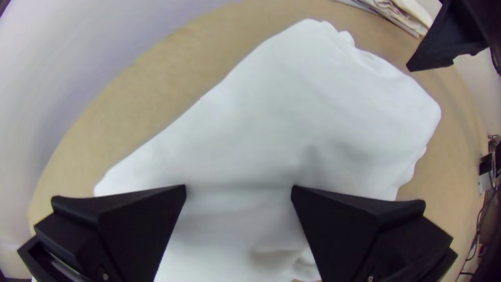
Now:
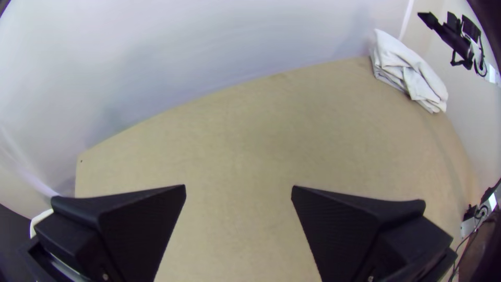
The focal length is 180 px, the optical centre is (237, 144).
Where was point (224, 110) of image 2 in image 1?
[106, 116]
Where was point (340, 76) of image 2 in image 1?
[275, 5]
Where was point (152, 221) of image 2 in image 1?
on the gripper
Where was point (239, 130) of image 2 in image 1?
[121, 142]
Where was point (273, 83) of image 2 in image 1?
[168, 46]
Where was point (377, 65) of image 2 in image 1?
out of view
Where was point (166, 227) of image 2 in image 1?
on the gripper
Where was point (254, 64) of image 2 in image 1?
[150, 32]
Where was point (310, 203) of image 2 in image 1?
on the gripper
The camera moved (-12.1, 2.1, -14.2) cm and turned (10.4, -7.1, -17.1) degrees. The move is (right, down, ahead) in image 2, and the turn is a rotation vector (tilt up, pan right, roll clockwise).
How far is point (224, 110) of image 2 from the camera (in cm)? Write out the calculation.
In image 1: (106, 116)
Lens distortion: too large to triangulate
Depth: about 38.1 cm
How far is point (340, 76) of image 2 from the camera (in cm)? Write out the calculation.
In image 1: (275, 5)
Lens distortion: too large to triangulate
Depth: about 41.3 cm
